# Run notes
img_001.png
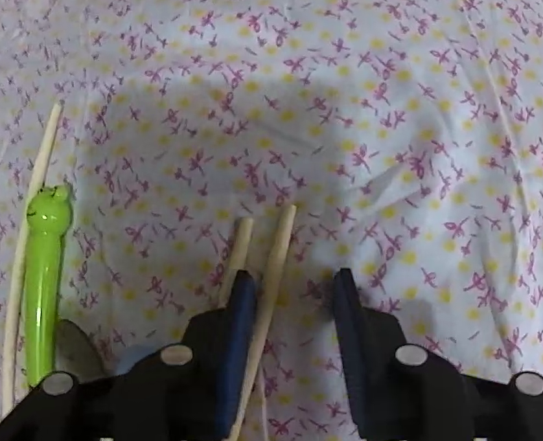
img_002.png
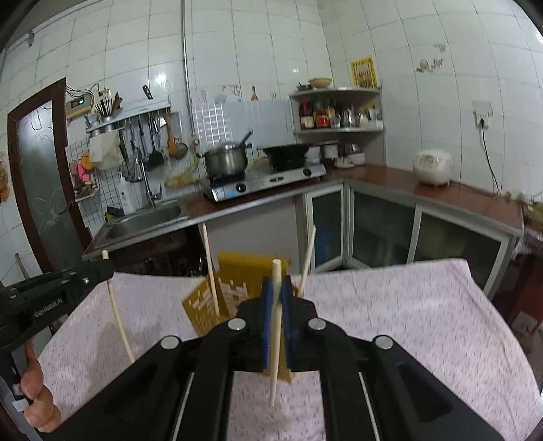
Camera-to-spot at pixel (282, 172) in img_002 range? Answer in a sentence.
It's roughly 119.7 centimeters from the lens.
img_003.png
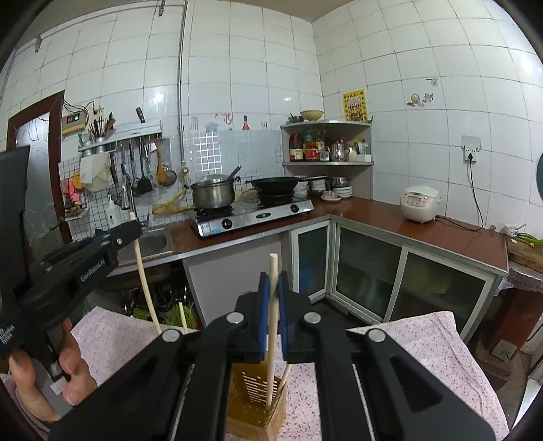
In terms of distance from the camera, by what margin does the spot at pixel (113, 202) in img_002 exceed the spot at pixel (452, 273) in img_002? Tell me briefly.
82.5 centimeters more distance.
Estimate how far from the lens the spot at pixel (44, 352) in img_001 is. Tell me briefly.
13.4 centimeters from the camera.
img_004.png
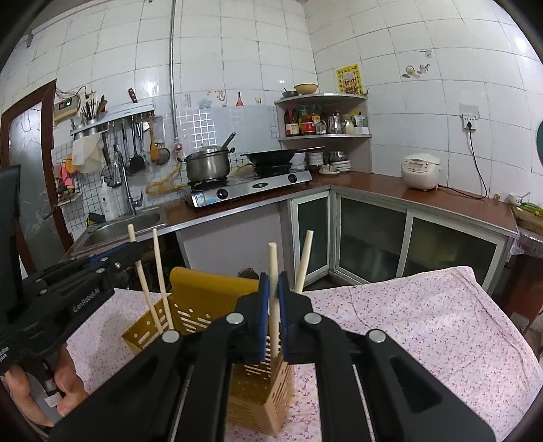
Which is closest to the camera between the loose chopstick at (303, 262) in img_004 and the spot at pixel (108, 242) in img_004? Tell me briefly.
Should be the loose chopstick at (303, 262) in img_004.
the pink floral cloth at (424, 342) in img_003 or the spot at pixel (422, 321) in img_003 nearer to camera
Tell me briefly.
the pink floral cloth at (424, 342) in img_003
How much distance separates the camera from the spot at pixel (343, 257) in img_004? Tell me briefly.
Close to 136.3 centimeters.
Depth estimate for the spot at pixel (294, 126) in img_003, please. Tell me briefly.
About 156.2 centimeters from the camera.
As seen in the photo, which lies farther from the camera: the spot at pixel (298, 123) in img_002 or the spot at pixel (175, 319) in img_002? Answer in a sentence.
The spot at pixel (298, 123) in img_002 lies farther out.
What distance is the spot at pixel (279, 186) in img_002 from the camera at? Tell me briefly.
Estimated at 120.3 centimeters.
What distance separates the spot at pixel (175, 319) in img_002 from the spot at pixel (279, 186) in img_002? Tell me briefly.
Roughly 93.5 centimeters in a straight line.
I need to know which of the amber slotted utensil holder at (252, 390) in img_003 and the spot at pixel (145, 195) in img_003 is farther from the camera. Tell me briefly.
Looks like the spot at pixel (145, 195) in img_003.
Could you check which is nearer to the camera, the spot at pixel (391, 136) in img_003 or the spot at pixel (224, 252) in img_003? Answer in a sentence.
The spot at pixel (224, 252) in img_003 is the nearer one.
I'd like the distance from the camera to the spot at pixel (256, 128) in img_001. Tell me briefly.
14.0 centimeters, roughly.
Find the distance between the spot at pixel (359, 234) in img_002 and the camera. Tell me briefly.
137.9 centimeters, roughly.
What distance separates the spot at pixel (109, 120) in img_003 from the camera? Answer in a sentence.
The spot at pixel (109, 120) in img_003 sits about 89.0 centimeters away.
